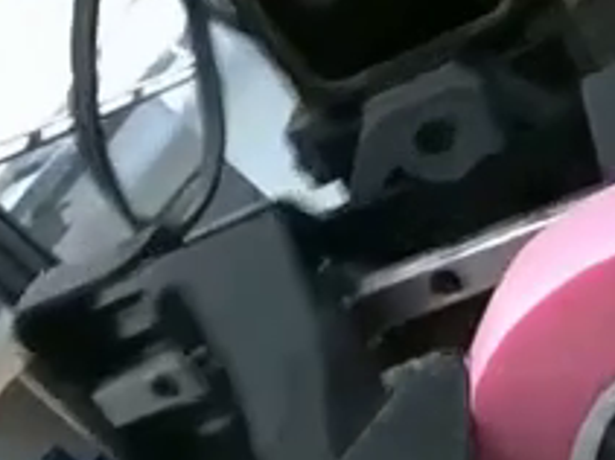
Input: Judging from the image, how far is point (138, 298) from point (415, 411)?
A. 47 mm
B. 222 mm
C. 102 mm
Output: C
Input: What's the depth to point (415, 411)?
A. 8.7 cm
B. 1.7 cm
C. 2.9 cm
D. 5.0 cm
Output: A
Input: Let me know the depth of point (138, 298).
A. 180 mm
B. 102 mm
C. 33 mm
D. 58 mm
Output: A
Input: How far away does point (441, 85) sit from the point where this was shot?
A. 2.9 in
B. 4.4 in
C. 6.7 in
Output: C
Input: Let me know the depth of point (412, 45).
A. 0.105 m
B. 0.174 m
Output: B
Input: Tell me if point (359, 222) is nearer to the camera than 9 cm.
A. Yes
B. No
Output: B
